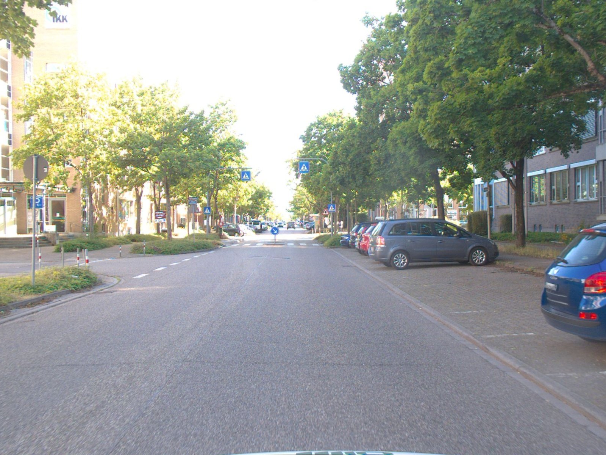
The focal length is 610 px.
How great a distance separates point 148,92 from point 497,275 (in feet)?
130

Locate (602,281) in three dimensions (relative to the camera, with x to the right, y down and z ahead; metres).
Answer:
(3.18, 0.55, 6.47)

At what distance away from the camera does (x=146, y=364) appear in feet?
22.6

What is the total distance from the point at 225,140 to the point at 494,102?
44.9 m

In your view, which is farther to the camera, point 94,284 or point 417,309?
point 94,284

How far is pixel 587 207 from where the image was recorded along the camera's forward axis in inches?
1494

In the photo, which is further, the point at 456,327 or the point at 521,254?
the point at 521,254

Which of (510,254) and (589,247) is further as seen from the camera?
(510,254)

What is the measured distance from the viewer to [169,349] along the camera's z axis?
7.72m

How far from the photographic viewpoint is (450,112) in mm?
15516

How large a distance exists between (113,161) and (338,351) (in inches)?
1503

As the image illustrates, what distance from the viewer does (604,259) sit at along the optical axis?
6.59m

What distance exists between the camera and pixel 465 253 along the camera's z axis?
2055cm

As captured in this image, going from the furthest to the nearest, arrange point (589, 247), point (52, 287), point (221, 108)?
point (221, 108)
point (52, 287)
point (589, 247)

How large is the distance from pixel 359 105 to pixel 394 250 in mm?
17615

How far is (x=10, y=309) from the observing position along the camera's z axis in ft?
39.5

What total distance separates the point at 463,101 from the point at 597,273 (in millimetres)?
9879

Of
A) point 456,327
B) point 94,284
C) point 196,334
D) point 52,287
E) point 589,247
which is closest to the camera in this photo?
point 589,247

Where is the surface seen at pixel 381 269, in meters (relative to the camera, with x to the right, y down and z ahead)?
(2.68, 1.35, 20.74)

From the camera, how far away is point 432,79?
14.7 m

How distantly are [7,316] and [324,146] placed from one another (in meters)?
56.6

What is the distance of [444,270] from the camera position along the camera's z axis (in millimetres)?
19283

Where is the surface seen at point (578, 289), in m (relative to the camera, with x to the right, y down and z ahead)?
(2.99, 0.64, 6.59)
